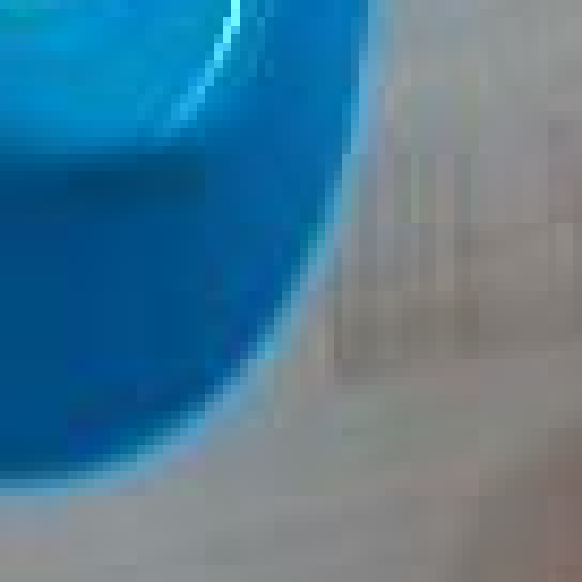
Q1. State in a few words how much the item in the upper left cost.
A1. Can't tell from the photo.

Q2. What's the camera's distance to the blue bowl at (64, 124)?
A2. Close to 195 millimeters.

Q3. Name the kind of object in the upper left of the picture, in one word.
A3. Bowl

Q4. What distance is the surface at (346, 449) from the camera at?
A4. Around 215 millimeters.

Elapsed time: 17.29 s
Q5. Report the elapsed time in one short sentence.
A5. The elapsed time is 17.29 s.

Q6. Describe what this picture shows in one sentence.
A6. A blurry close-up shows part of a round, shiny blue object with a curved rim on a greyish surface with faint brownish streaks.

